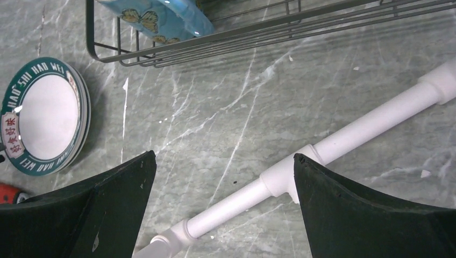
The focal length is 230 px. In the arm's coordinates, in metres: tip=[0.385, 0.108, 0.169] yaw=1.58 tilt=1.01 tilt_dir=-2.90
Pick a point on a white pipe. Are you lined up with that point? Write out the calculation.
White pipe: pixel (334, 145)
Where the gripper would land if it went straight down: (271, 153)
Offset right in the picture ≈ 0.073 m
Offset up in the picture ≈ 0.009 m
Picture right, in the arm's axes = (cos(yaw), sin(yaw)) = (cos(1.58), sin(1.58)) = (-0.009, 1.000)
Picture up, in the arm's axes = (-sin(yaw), cos(yaw)) = (-1.000, -0.009)
Move = offset right × picture right + offset up × picture up = 0.073 × (-0.009, 1.000) + 0.009 × (-1.000, -0.009) = (-0.010, 0.073) m
New position = tip + move = (0.385, 0.108) + (-0.010, 0.073) = (0.375, 0.181) m
Length of the move = √((-0.010)² + 0.073²) = 0.074 m
Lined up (within 0.02 m)? 0.074 ≥ 0.02, so no
